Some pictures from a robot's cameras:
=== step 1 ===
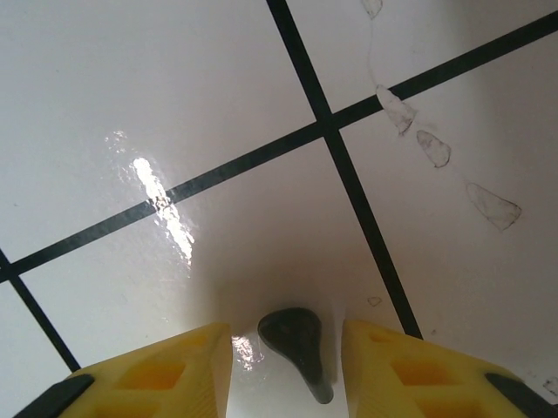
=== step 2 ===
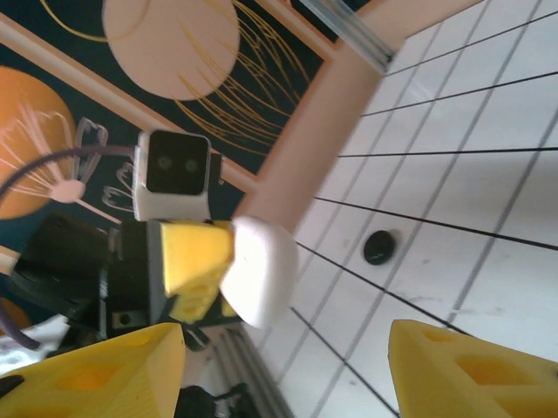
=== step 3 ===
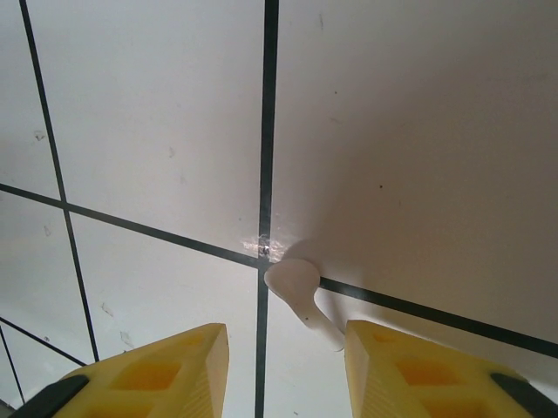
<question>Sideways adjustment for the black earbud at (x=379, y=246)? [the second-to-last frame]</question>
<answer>right by 5.0 in</answer>
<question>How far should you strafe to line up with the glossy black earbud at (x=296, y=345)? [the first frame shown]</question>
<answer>right by 0.1 in</answer>
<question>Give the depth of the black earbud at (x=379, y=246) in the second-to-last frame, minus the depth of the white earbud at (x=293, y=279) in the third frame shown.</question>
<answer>13.6 in</answer>
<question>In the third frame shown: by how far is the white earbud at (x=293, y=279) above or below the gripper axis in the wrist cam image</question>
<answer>up by 0.4 in</answer>
